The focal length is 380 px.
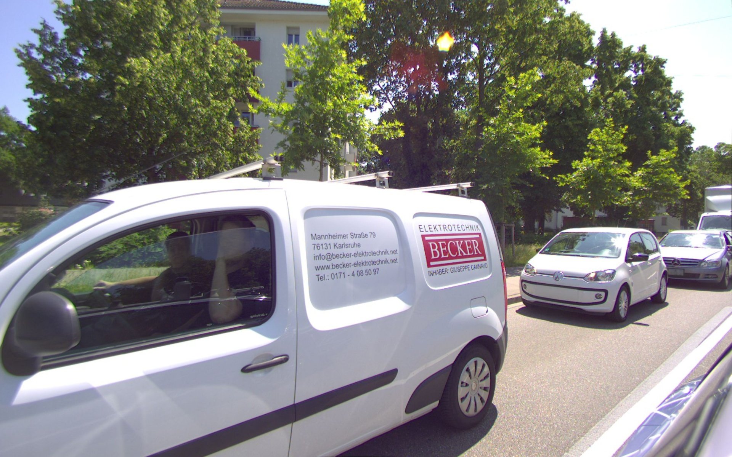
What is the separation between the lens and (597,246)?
832cm

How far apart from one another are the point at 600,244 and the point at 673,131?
33464 mm

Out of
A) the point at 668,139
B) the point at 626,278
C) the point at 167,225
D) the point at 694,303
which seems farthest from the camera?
the point at 668,139

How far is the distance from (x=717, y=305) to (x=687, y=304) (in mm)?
546

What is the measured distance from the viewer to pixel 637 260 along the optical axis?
646 cm

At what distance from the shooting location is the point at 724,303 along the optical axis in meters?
7.38

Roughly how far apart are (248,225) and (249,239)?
0.45 feet

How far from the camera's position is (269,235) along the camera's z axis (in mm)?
1945

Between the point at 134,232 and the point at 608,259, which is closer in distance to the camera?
the point at 134,232

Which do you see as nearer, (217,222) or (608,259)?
(217,222)

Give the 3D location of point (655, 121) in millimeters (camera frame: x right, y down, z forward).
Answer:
(24614, -8271, 31619)

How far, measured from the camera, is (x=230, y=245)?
1983 millimetres

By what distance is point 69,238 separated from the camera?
1.40 meters

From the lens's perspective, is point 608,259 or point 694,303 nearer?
point 608,259

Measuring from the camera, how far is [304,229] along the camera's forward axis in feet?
6.54

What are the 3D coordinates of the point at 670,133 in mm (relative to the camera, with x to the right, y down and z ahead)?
(26659, -7563, 32632)

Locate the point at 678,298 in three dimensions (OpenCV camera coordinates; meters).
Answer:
(6.54, 1.47, 7.81)

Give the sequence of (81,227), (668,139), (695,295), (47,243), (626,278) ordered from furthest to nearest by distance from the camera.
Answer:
(668,139)
(695,295)
(626,278)
(81,227)
(47,243)

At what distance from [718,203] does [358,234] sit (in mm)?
21343

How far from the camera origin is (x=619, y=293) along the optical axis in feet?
19.0

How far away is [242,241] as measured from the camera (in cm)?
182

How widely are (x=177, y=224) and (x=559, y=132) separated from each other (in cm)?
2643

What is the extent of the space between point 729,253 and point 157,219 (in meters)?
12.8
